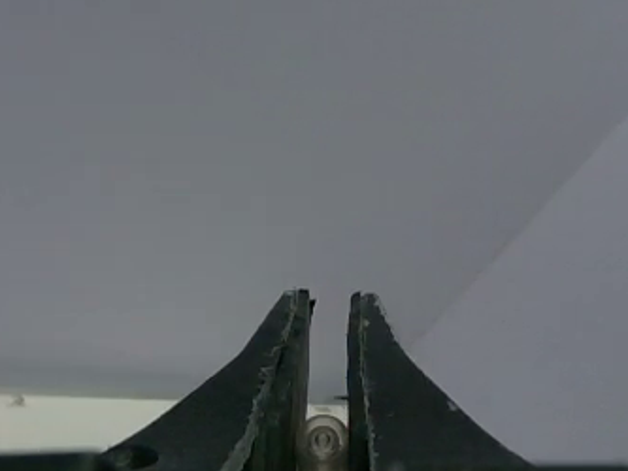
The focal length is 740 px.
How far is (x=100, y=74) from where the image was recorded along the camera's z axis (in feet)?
1.715

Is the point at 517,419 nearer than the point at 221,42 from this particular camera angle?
No

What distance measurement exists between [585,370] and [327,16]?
52.5 cm

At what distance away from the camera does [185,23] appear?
1.704 ft

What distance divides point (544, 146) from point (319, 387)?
430mm

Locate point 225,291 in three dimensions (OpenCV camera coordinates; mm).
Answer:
(-88, 55, 759)

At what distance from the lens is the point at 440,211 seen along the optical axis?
0.817m

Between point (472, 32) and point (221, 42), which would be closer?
point (221, 42)

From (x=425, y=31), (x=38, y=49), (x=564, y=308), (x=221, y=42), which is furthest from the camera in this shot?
(x=564, y=308)

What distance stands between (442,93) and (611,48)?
20.8 centimetres

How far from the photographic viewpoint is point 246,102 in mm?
593

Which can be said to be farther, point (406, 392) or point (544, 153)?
point (544, 153)

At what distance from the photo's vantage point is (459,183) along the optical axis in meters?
0.794

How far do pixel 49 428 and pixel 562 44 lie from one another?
0.604 m

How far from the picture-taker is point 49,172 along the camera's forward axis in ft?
1.856

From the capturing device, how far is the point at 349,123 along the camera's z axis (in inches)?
25.84

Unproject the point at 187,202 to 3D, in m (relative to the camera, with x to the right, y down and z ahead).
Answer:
(-0.108, -0.029, 0.647)

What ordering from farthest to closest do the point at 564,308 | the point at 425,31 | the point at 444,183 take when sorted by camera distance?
the point at 564,308 > the point at 444,183 > the point at 425,31

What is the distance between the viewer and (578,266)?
2.840ft

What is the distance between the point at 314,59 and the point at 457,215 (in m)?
0.324

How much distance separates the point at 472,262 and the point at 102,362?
1.481ft

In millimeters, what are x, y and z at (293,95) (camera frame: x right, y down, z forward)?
(-16, -116, 606)

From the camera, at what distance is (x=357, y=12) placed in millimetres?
568
